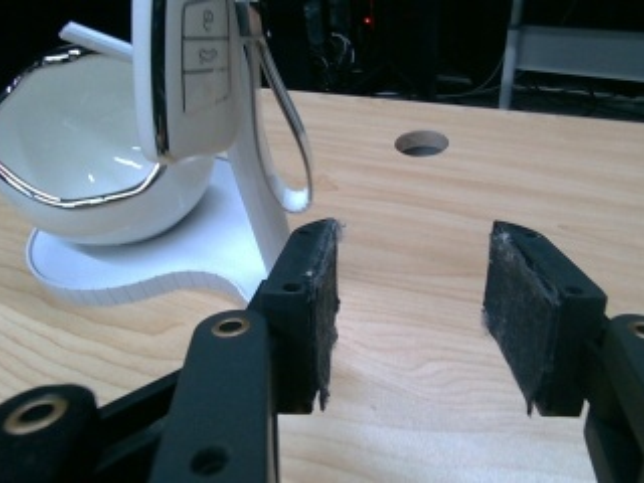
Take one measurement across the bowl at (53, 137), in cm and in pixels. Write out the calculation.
Actual size ~ 13.1 cm
Edge pixels: (19, 77), (157, 232)
Size in pixels = sqrt((157 - 19)**2 + (232 - 77)**2) = 208 px
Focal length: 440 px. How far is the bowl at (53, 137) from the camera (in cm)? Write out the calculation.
Distance = focal length * actual size / size in pixels = 440 * 13.1 / 208 = 27.7 cm
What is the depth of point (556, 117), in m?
0.423
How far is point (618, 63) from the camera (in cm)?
141.6
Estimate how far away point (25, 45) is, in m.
1.071
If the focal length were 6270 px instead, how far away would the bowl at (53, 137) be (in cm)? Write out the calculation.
Distance = focal length * actual size / size in pixels = 6270 * 13.1 / 208 = 394.9 cm
